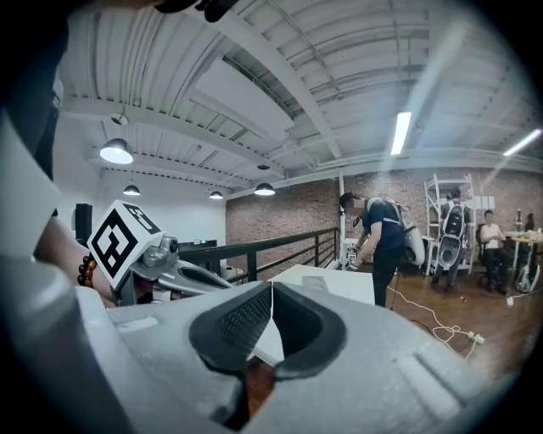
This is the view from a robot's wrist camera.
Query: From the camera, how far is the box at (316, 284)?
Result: Estimated at 0.56 metres.
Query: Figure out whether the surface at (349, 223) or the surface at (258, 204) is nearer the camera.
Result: The surface at (349, 223) is closer to the camera.
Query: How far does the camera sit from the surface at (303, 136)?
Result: 2.43 metres, roughly.
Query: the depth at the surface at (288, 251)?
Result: The depth is 3.90 metres.
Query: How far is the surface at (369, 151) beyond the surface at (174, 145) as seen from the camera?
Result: I'd say 0.38 metres.
